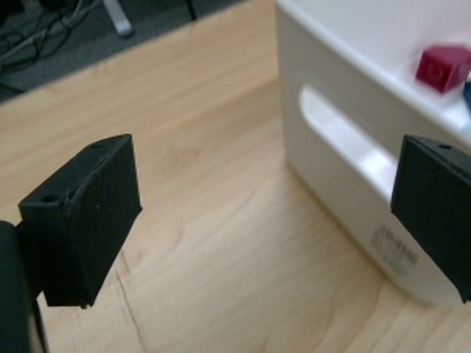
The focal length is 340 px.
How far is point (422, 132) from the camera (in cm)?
11.5
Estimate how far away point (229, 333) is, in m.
0.21
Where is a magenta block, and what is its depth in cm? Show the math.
Location: (448, 59)
Opposite edges: (423, 54), (466, 76)
Apparent size = √((466 − 423)² + (76 − 54)²) = 48 px
Real size ≈ 4.1 cm
Distance = focal length × real size ÷ apparent size = 340 × 4.1 ÷ 48 = 29.0 cm
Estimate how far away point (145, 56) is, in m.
0.39
